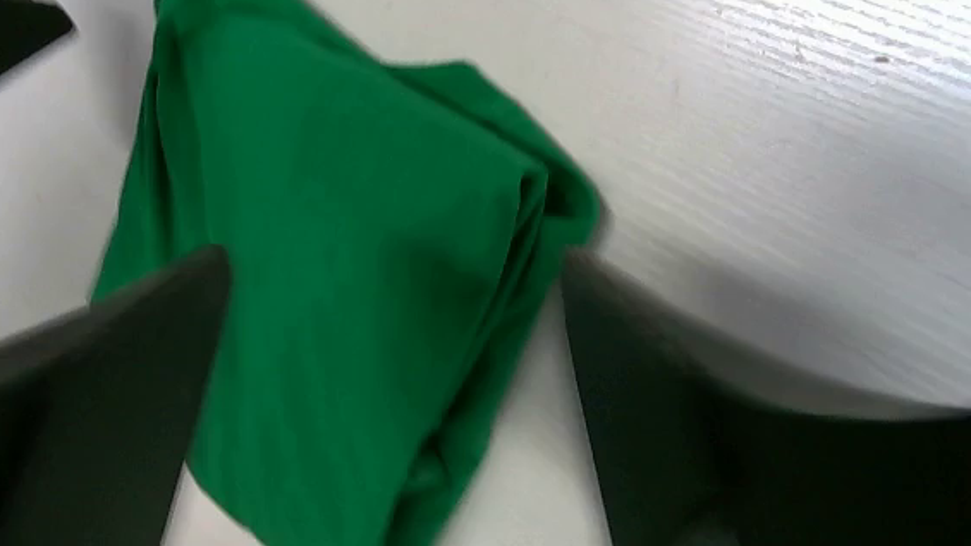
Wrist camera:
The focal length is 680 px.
Input: Along the gripper's axis, how far is the green cloth at (396, 213) ahead of the jaws? Roughly is fine.
Output: 2 inches.
